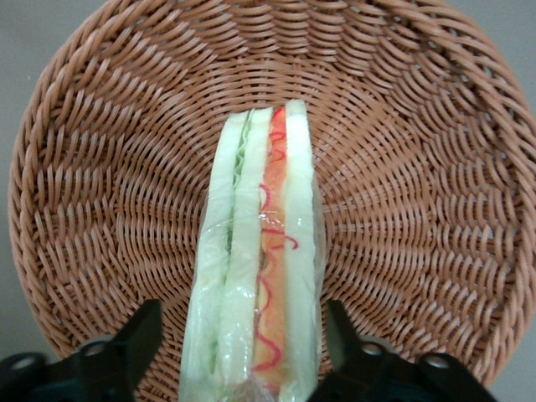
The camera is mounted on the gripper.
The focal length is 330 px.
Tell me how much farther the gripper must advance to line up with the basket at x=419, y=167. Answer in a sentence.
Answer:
In the pointing direction, the distance still to close between the jaws and the basket at x=419, y=167 is 0.048 metres.
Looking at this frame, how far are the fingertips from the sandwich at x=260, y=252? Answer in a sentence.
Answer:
The sandwich at x=260, y=252 is located 0.047 metres from the end effector's fingertips.
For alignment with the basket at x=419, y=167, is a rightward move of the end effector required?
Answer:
yes
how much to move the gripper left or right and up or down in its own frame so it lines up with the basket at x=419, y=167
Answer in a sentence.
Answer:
The in-plane displacement from the gripper axis to the basket at x=419, y=167 amounts to 0.105 metres to the right and 0.068 metres up.
